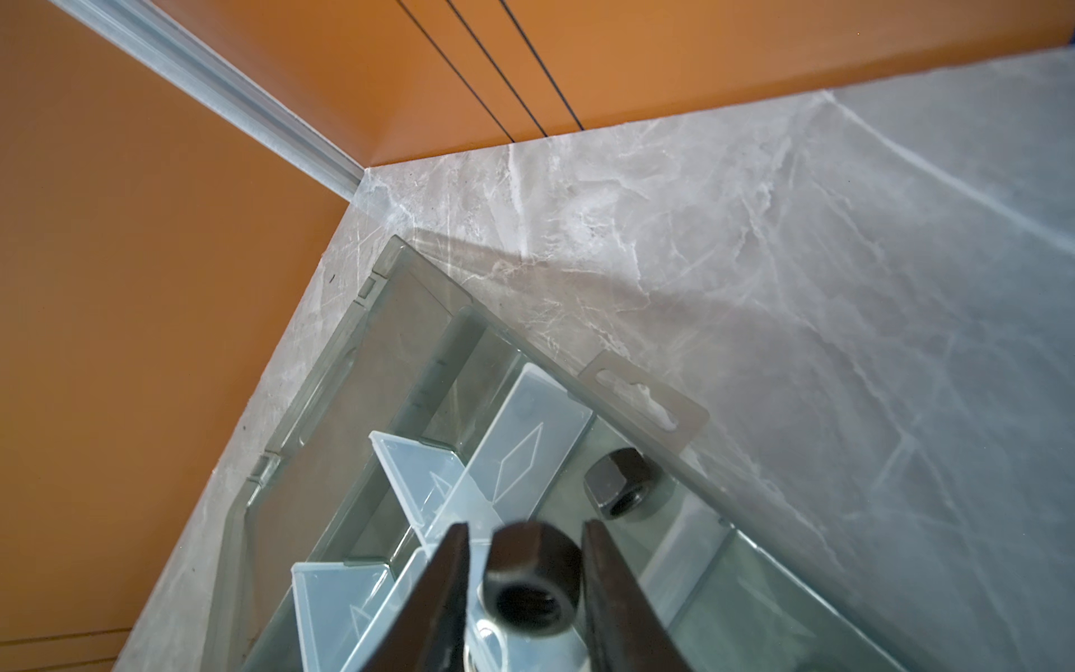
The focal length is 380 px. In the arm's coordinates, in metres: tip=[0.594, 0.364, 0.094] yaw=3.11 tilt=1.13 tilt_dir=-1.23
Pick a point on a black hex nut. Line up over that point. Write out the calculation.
Black hex nut: at (532, 579)
Where the gripper would land: (521, 541)
Offset right in the picture ≈ 0.004 m
Offset up in the picture ≈ -0.008 m
Picture right, in the arm's axes = (cos(yaw), sin(yaw)) = (cos(3.11), sin(3.11)) = (-1.000, 0.032)
Picture up, in the arm's axes = (-sin(yaw), cos(yaw)) = (-0.032, -1.000)
Move = offset right × picture right + offset up × picture up = 0.004 × (-1.000, 0.032) + (-0.008) × (-0.032, -1.000) = (-0.004, 0.008) m
Goal = tip + move = (0.594, 0.364) + (-0.004, 0.008) = (0.590, 0.372) m
Length of the move = √((-0.004)² + 0.008²) = 0.009 m
Already lined up (within 0.02 m)? 0.009 < 0.02, so yes
